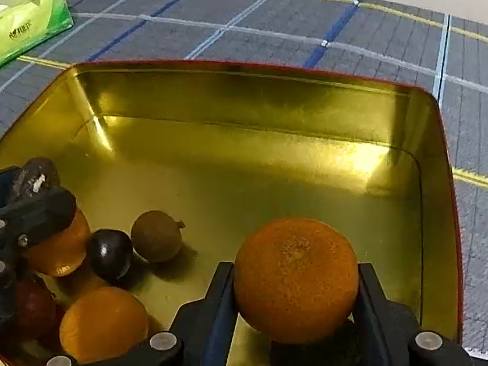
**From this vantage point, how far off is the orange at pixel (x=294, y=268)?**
98 millimetres

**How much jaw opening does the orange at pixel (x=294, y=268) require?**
37 millimetres

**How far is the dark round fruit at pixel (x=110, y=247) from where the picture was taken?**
146 millimetres

